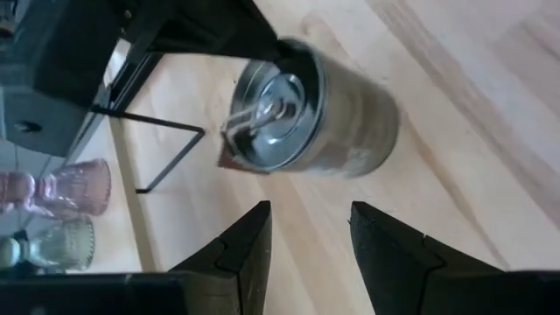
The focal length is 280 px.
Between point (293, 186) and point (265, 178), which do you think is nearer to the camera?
point (293, 186)

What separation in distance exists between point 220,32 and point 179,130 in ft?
1.28

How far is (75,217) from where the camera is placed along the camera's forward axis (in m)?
0.36

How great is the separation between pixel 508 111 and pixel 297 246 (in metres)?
0.25

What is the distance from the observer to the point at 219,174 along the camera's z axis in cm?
43.6

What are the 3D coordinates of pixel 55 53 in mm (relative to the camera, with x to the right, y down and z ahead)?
(-61, -29, 75)

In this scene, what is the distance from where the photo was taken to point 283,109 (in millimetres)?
160

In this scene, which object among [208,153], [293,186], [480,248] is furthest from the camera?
[208,153]

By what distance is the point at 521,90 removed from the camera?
228 mm

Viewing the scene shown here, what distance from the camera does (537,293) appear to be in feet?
0.12

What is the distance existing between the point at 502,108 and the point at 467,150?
0.138 feet

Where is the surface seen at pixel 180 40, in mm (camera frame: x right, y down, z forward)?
(-53, -63, 148)

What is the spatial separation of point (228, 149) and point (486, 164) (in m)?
0.21

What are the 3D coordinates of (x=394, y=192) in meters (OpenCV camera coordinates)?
(0.111, 0.032, 0.280)

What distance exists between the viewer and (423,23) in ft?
0.91

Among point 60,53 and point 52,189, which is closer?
point 60,53

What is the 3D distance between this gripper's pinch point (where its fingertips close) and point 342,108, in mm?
60

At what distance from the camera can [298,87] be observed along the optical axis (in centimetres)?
15.6

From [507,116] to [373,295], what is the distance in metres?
0.23

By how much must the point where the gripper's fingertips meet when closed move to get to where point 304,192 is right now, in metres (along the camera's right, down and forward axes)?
(0.017, 0.020, 0.232)

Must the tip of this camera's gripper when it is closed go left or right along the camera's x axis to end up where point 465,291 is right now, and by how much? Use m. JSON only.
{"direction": "right", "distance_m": 0.021}

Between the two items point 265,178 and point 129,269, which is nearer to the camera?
point 129,269

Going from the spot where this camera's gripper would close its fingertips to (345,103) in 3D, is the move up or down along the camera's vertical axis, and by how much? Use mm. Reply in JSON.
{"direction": "up", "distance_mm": 48}

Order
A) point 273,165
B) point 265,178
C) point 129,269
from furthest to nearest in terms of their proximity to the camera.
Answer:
point 265,178 → point 129,269 → point 273,165

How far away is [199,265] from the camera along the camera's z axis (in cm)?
6.1

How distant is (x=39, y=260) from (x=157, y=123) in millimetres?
211

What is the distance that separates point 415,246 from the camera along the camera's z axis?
6.9 centimetres
